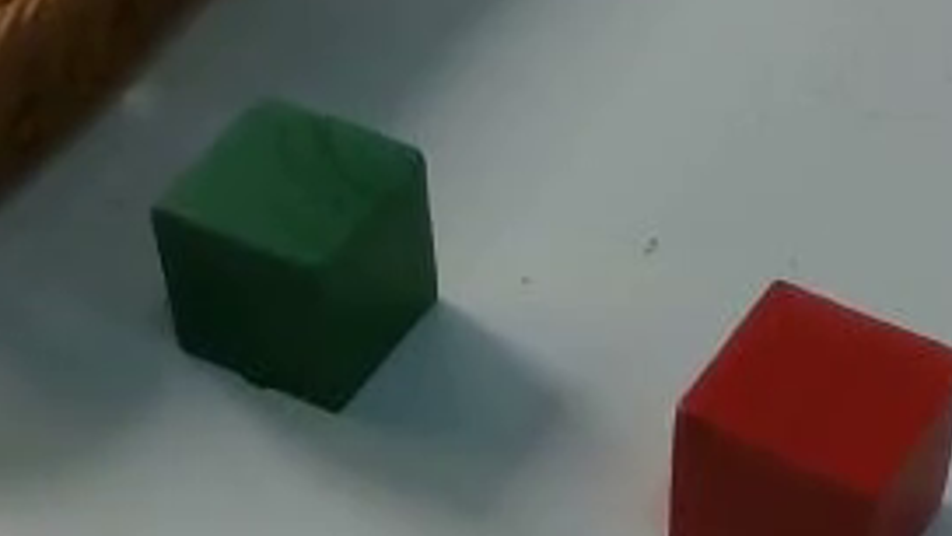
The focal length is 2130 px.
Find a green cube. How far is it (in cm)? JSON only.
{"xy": [295, 232], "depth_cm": 50.5}
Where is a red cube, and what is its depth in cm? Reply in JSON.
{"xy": [817, 429], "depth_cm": 45.7}
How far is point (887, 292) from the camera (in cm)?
55.6
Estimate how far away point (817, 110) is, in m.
0.606
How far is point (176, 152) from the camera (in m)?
0.604
